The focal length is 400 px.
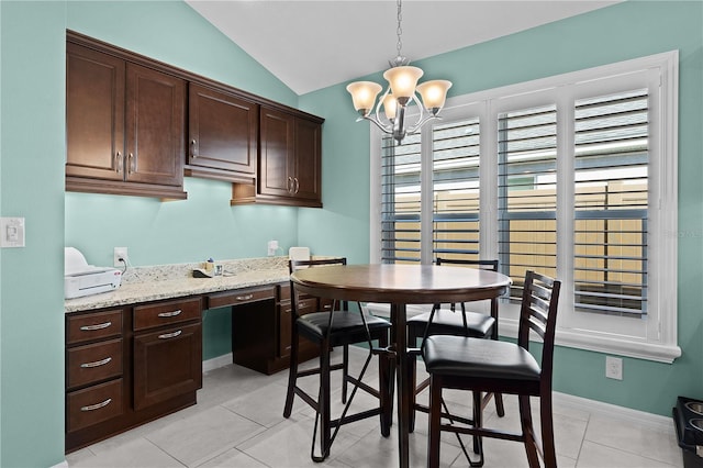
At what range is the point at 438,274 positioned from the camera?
214 cm

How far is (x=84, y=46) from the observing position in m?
2.35

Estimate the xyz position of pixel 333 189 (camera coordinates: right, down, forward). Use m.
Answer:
(-0.18, -0.45, 4.05)

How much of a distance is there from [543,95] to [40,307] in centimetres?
331

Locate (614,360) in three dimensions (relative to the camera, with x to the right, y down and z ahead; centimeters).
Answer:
(172, 83, 260)

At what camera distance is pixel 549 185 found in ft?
9.37

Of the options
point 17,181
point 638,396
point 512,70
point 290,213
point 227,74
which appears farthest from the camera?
point 290,213

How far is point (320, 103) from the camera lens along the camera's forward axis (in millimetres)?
4129

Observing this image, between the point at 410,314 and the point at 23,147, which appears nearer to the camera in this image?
the point at 23,147

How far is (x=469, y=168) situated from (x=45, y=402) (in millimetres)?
3049

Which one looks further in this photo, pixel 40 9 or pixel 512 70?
pixel 512 70

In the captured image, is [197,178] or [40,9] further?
[197,178]

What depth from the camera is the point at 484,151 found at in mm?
3119

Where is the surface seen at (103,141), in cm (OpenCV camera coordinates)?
(-152, -57, 245)

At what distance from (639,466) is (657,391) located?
651 mm

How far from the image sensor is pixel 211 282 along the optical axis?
9.54ft

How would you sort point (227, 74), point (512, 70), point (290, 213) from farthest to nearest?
point (290, 213) > point (227, 74) > point (512, 70)

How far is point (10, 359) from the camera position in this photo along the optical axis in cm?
178

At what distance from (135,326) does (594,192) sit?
9.98 ft

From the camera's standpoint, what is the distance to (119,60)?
8.26 feet

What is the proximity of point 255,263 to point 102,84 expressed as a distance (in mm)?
1888

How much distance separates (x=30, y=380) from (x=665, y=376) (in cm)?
348

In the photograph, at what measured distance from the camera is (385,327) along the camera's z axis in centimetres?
238
